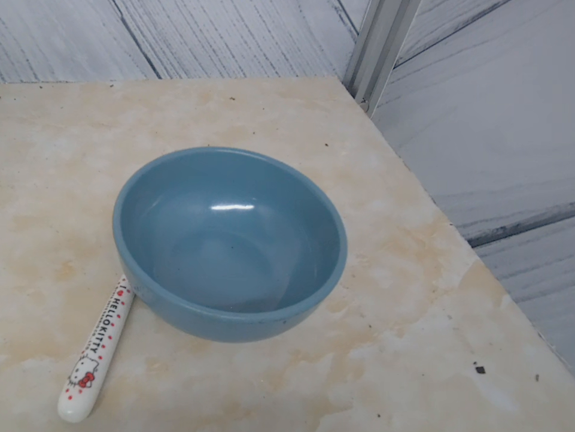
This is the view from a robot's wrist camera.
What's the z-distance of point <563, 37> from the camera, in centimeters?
Close to 34.5 cm.
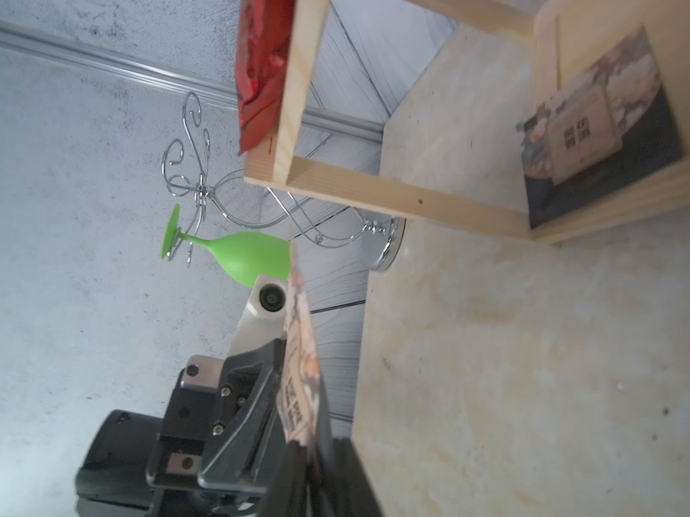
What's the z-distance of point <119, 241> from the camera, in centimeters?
Close to 56.0 cm.
